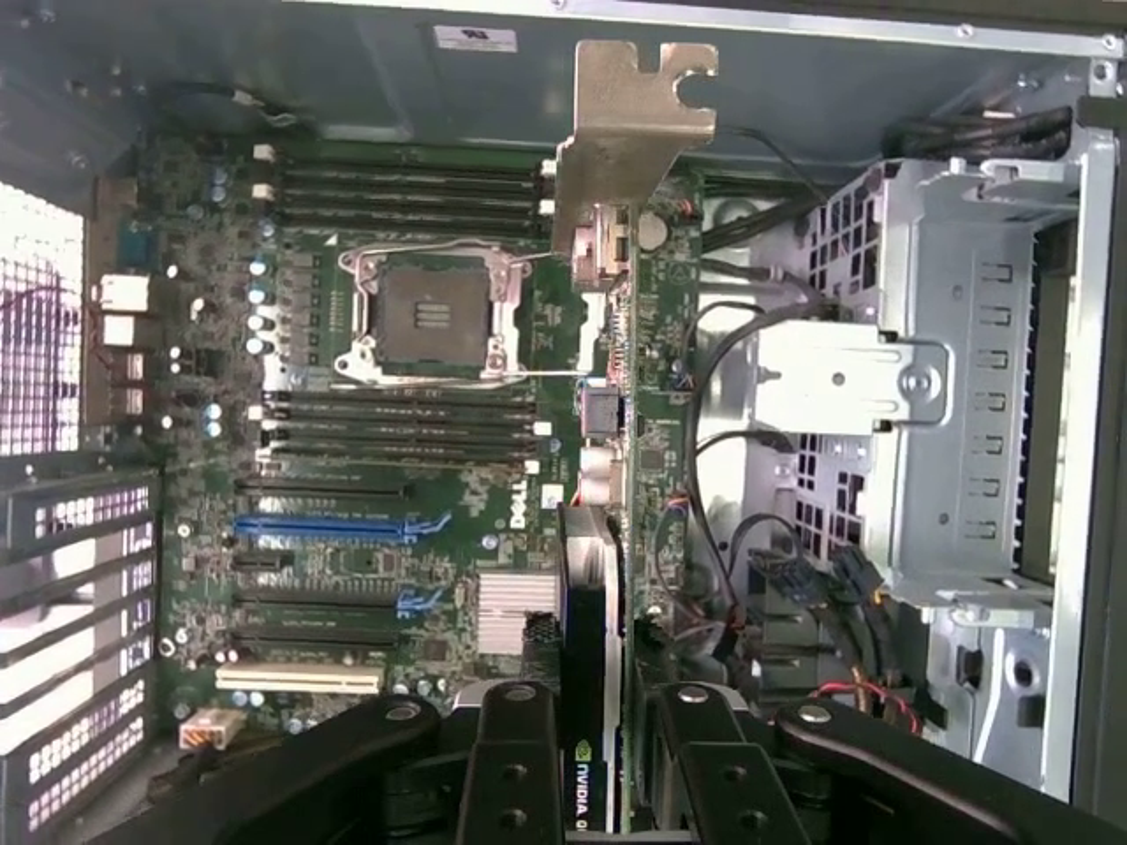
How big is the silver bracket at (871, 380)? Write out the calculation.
Physical span ≈ 8.4 cm
Opposite edges: (757, 374), (945, 385)
Span in the image = √((945 - 757)² + (385 - 374)²) = 188 px
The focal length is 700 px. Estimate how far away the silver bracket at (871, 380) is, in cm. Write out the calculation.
Distance = focal length × physical span / span in the image = 700 × 8.4 / 188 = 31.3 cm
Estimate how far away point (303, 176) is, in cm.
36.6
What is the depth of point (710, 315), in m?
0.386
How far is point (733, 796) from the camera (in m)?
0.077
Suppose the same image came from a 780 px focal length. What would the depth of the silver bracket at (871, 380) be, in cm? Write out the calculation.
Distance = focal length × physical span / span in the image = 780 × 8.4 / 188 = 34.9 cm
